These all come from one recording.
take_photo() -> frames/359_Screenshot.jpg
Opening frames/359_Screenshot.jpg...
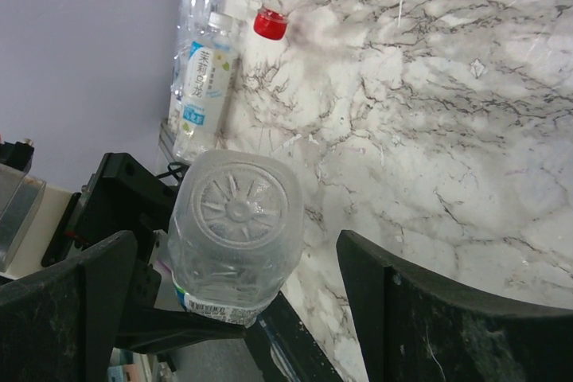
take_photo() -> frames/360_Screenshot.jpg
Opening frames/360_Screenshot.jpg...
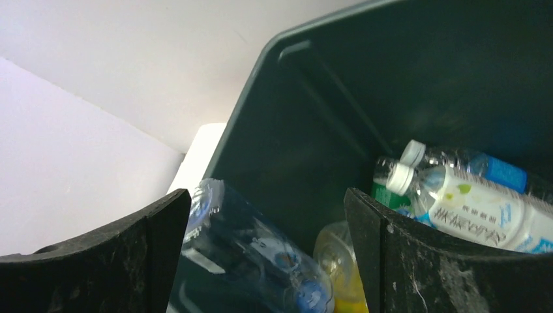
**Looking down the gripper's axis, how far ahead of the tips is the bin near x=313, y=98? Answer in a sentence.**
The approach depth from the fingertips to the bin near x=313, y=98 is about 177 mm.

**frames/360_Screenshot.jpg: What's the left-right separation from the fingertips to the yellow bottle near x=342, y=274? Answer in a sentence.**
Relative to the jaws, the side-to-side position of the yellow bottle near x=342, y=274 is 61 mm to the right.

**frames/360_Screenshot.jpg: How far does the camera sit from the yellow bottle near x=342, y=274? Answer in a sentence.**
From the lens, the yellow bottle near x=342, y=274 is about 237 mm away.

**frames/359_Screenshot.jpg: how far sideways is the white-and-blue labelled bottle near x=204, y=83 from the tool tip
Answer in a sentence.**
The lateral move that lines the hand up with the white-and-blue labelled bottle near x=204, y=83 is 50 mm to the left.

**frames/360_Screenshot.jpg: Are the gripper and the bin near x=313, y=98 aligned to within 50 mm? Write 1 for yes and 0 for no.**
0

